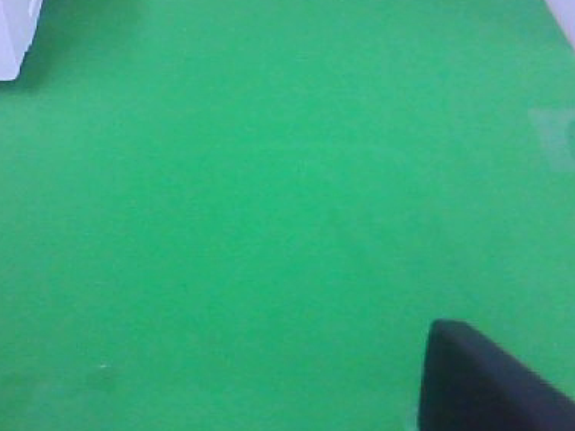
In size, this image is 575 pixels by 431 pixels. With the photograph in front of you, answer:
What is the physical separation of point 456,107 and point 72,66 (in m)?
0.265

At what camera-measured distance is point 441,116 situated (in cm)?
51.1

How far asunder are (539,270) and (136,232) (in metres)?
0.223

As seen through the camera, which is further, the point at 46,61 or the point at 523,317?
the point at 46,61

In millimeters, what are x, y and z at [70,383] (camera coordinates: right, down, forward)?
(-106, 82, 372)

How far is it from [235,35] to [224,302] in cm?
23.0

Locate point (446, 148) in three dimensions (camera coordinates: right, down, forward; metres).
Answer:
(0.099, -0.043, 0.492)

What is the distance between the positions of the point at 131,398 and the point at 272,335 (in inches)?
3.04

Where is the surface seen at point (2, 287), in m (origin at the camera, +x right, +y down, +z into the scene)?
(-0.154, 0.039, 0.403)

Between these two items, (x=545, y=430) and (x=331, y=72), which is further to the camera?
(x=331, y=72)

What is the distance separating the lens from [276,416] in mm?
370

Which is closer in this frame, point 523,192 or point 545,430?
point 545,430

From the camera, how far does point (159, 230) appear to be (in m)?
0.434

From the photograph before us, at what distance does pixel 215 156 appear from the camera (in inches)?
18.69

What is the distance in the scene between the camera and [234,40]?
0.549 m

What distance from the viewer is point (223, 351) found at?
38.9cm

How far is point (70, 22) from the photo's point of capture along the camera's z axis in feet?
1.814

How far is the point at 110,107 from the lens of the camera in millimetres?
496

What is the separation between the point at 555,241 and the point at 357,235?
4.32 inches

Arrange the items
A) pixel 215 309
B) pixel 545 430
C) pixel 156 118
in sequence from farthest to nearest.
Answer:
pixel 156 118 > pixel 215 309 > pixel 545 430

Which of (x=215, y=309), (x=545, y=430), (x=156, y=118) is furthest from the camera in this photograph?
(x=156, y=118)

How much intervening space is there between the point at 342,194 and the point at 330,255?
1.82 inches

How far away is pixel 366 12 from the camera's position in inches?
22.80
